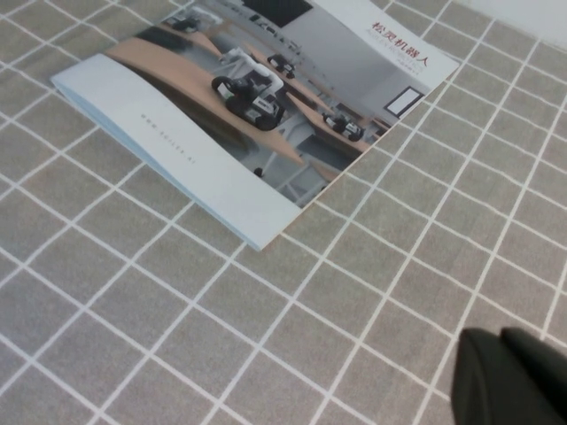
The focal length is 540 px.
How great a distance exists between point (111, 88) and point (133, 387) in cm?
22.4

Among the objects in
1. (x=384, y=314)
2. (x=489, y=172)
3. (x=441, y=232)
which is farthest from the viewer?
(x=489, y=172)

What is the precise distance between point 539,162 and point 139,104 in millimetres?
327

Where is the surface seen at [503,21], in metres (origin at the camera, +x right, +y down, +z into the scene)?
(0.231, -0.211, 0.564)

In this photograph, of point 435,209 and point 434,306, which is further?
point 435,209

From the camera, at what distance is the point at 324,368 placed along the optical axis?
0.324 meters

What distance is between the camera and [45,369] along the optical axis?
301 millimetres

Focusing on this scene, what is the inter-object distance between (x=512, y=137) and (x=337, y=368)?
27.1 centimetres

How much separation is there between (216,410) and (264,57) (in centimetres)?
29.1

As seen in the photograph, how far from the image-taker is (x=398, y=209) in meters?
0.402

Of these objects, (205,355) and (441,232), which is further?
(441,232)

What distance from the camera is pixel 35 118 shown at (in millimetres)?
400

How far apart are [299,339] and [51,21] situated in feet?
1.137

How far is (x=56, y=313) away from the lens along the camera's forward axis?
0.320 meters

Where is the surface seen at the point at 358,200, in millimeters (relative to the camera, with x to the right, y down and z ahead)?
(57, -18, 402)

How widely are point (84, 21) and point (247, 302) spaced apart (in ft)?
0.982

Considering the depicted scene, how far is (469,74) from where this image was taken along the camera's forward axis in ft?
1.667

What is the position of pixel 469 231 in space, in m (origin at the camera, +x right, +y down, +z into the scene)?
(0.139, 0.006, 0.400)

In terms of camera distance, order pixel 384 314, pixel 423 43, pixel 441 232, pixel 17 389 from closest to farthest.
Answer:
pixel 17 389 → pixel 384 314 → pixel 441 232 → pixel 423 43

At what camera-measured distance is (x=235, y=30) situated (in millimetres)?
468

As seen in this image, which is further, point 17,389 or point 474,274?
point 474,274

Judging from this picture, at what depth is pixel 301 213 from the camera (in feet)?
1.266

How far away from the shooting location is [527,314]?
366 millimetres
